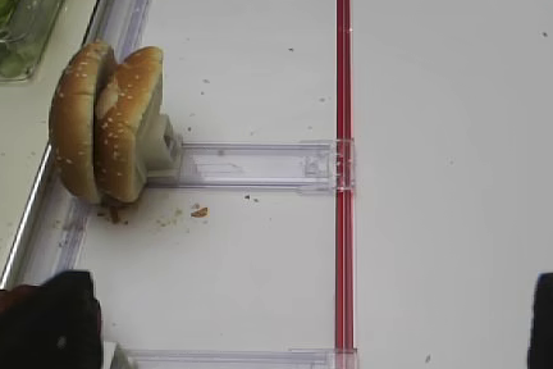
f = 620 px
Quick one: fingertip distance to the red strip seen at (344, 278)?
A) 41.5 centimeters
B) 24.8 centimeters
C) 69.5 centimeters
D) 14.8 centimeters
B
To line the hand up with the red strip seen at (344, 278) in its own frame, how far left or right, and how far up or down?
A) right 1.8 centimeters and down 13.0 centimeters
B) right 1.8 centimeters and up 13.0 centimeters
A
